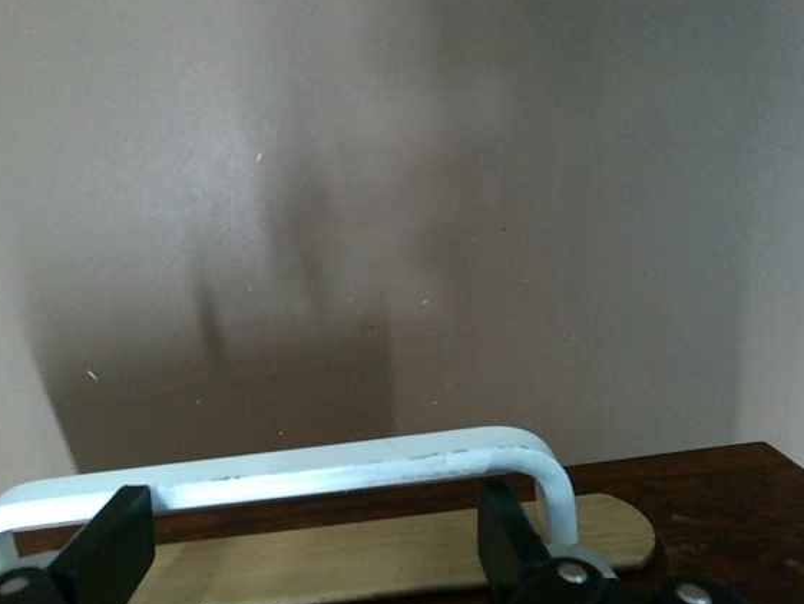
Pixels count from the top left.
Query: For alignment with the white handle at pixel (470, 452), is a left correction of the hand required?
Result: no
